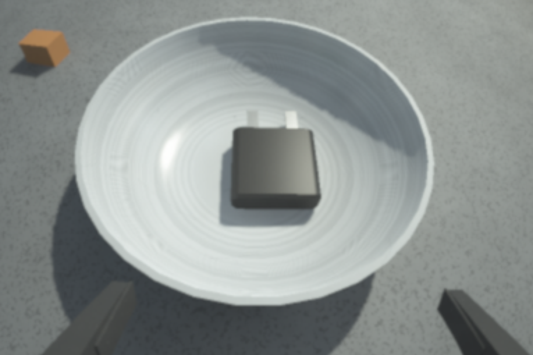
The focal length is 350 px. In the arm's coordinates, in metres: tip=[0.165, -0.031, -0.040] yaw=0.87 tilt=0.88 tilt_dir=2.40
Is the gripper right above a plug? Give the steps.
Plug: at (274, 166)
Spot straight below the gripper: (276, 325)
Error right in the picture ≈ -0.004 m
Error up in the picture ≈ 0.075 m
Picture right, in the arm's axes = (cos(yaw), sin(yaw)) = (cos(0.87), sin(0.87)) = (0.645, 0.764)
Picture up, in the arm's axes = (-sin(yaw), cos(yaw)) = (-0.764, 0.645)
Move = error right × picture right + error up × picture up = -0.004 × (0.645, 0.764) + 0.075 × (-0.764, 0.645) = (-0.060, 0.045) m
Target = tip + move = (0.165, -0.031) + (-0.060, 0.045) = (0.105, 0.014) m
Length of the move = √((-0.060)² + 0.045²) = 0.075 m
Lined up (within 0.02 m)? 0.075 ≥ 0.02, so no
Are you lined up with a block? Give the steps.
Block: at (45, 48)
Spot straight below the gripper: (276, 325)
Error right in the picture ≈ -0.183 m
Error up in the picture ≈ 0.180 m
Picture right, in the arm's axes = (cos(yaw), sin(yaw)) = (cos(0.87), sin(0.87)) = (0.645, 0.764)
Picture up, in the arm's axes = (-sin(yaw), cos(yaw)) = (-0.764, 0.645)
Move = error right × picture right + error up × picture up = -0.183 × (0.645, 0.764) + 0.180 × (-0.764, 0.645) = (-0.256, -0.024) m
Target = tip + move = (0.165, -0.031) + (-0.256, -0.024) = (-0.091, -0.055) m
Length of the move = √((-0.256)² + (-0.024)²) = 0.257 m
Lined up (within 0.02 m)? 0.257 ≥ 0.02, so no
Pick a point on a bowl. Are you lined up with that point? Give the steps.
Bowl: at (184, 149)
Spot straight below the gripper: (276, 325)
Error right in the picture ≈ -0.054 m
Error up in the picture ≈ 0.093 m
Picture right, in the arm's axes = (cos(yaw), sin(yaw)) = (cos(0.87), sin(0.87)) = (0.645, 0.764)
Picture up, in the arm's axes = (-sin(yaw), cos(yaw)) = (-0.764, 0.645)
Move = error right × picture right + error up × picture up = -0.054 × (0.645, 0.764) + 0.093 × (-0.764, 0.645) = (-0.106, 0.019) m
Target = tip + move = (0.165, -0.031) + (-0.106, 0.019) = (0.059, -0.012) m
Length of the move = √((-0.106)² + 0.019²) = 0.108 m
Lined up (within 0.02 m)? 0.108 ≥ 0.02, so no
